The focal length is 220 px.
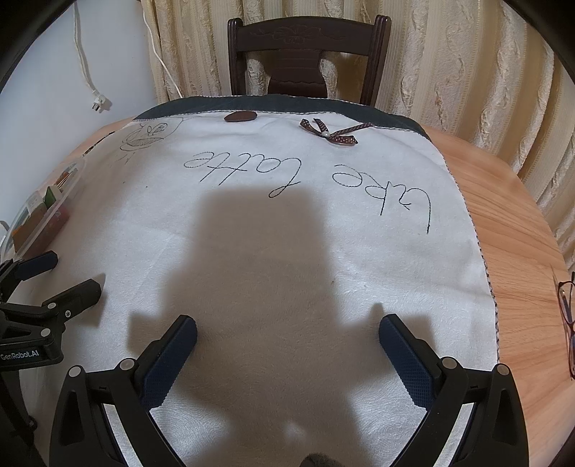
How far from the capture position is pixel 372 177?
0.616 feet

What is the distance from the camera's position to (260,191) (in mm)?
176

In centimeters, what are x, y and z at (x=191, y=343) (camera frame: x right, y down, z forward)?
(-5.0, 4.6, 9.8)

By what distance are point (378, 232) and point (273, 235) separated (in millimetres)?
74

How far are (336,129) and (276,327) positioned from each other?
0.249 meters

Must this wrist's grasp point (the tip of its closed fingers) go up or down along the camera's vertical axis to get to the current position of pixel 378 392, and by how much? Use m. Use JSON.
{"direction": "down", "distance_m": 0.034}

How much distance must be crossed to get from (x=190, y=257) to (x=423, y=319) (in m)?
0.153

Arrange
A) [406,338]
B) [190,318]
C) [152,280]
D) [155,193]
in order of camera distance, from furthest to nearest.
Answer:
[155,193]
[152,280]
[190,318]
[406,338]

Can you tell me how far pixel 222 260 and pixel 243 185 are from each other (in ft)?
0.252

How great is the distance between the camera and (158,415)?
0.256 ft

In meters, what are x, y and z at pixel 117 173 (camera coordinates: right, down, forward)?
(-0.232, -0.107, 0.217)

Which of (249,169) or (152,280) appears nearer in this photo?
(152,280)

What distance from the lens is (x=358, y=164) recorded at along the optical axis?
0.199 metres

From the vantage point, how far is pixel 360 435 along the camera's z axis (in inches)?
2.98

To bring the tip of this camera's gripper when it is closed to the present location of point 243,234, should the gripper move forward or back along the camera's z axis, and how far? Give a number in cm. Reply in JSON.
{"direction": "forward", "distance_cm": 1.9}

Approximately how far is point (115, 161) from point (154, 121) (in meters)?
0.134

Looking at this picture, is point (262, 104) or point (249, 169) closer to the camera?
point (249, 169)

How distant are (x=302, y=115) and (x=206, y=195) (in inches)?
8.11

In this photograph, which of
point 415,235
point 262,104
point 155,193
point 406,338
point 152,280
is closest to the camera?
point 406,338

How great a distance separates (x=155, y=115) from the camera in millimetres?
332

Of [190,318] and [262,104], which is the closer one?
[190,318]

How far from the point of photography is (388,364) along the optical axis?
0.097m

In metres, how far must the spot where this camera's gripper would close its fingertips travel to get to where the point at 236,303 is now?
0.033

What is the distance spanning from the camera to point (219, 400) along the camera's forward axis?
87mm

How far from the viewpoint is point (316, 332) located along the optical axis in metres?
0.110

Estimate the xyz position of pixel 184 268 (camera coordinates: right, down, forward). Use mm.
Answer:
(-68, 11, 133)

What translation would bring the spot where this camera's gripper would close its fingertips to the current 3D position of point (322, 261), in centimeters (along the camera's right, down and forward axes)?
(1.9, -3.1, 0.6)
